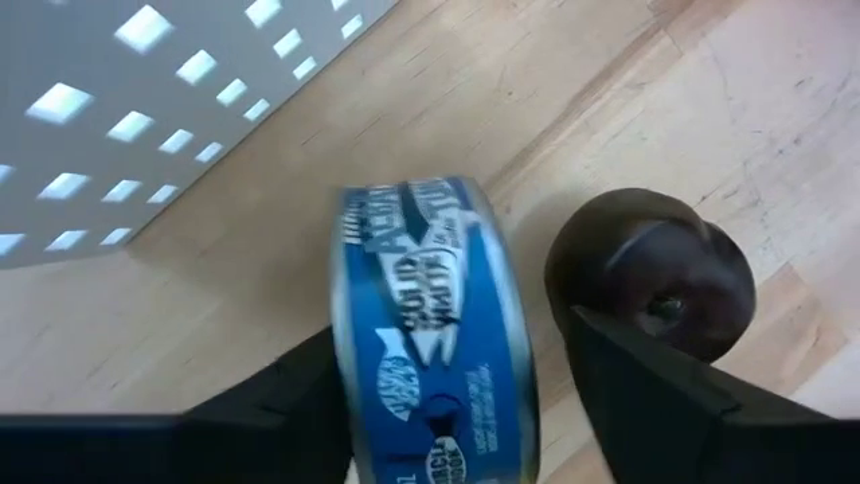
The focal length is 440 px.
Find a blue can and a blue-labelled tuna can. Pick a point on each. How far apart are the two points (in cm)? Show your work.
Blue can: at (430, 309), depth: about 7.4 cm
Blue-labelled tuna can: at (433, 363), depth: about 7.3 cm
Gap across the image: about 0.9 cm
Depth gap = 7.4 - 7.3 = 0.1 cm
Straight-line distance = sqrt(gap across the image^2 + depth gap^2) = sqrt(0.9^2 + 0.1^2) = 0.9 cm
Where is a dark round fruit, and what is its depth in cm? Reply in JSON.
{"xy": [651, 269], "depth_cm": 11.2}
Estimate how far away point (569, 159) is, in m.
0.16
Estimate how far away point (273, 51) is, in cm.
11.6
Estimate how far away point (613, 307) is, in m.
0.11
